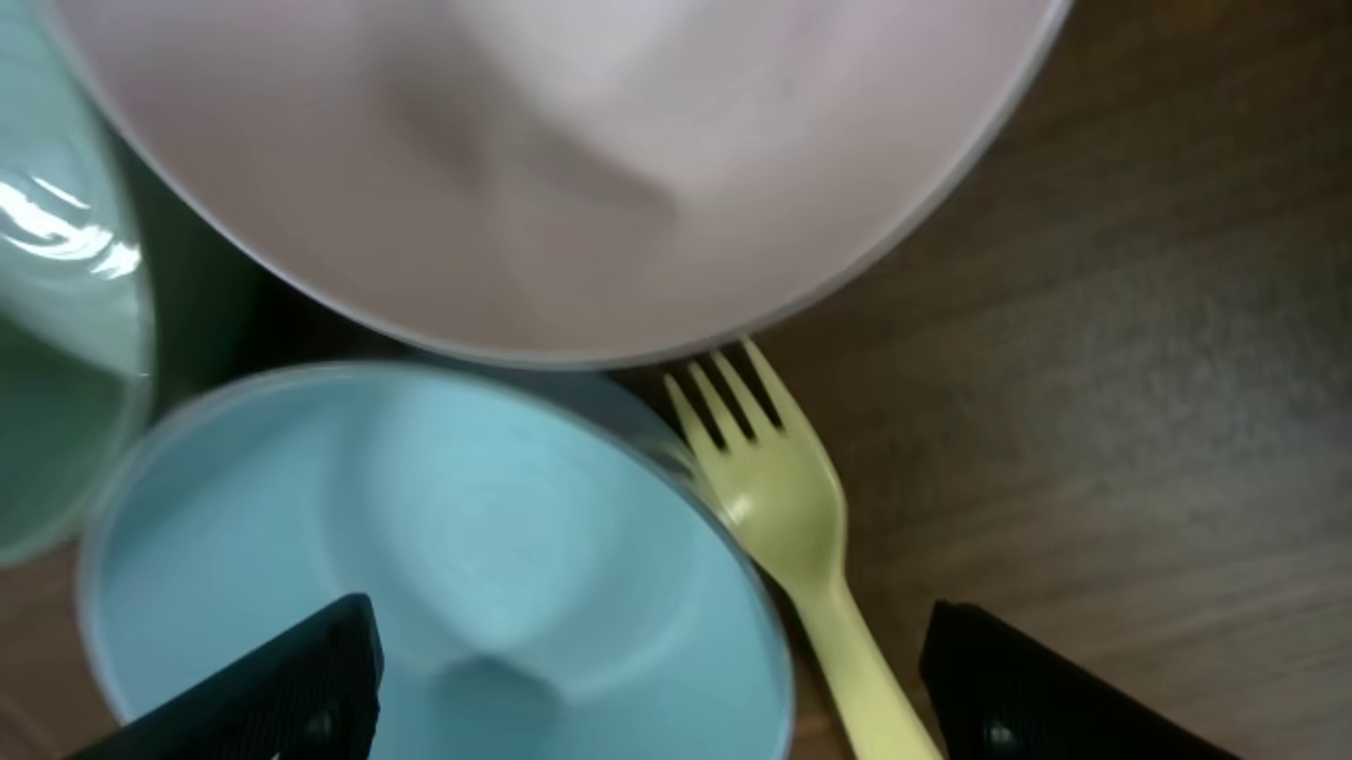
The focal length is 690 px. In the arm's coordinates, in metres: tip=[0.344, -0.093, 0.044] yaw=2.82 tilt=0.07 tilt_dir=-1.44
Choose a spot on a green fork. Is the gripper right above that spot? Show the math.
Green fork: pixel (772, 484)
Going straight down, the gripper lands at: (678, 449)
Gap right in the image: about 0.020 m
Gap up in the image: about -0.007 m
Image right, in the arm's axes = (cos(yaw), sin(yaw)) = (cos(2.82), sin(2.82)) = (-0.949, 0.316)
Image up, in the arm's axes = (-sin(yaw), cos(yaw)) = (-0.316, -0.949)
Move = gap right * image right + gap up * image up = 0.020 * (-0.949, 0.316) + (-0.007) * (-0.316, -0.949) = (-0.017, 0.013) m
Target = tip + move = (0.344, -0.093) + (-0.017, 0.013) = (0.327, -0.080) m
Length of the move = sqrt((-0.017)^2 + 0.013^2) = 0.021 m
Lined up (within 0.02 m)? 0.021 >= 0.02, so no
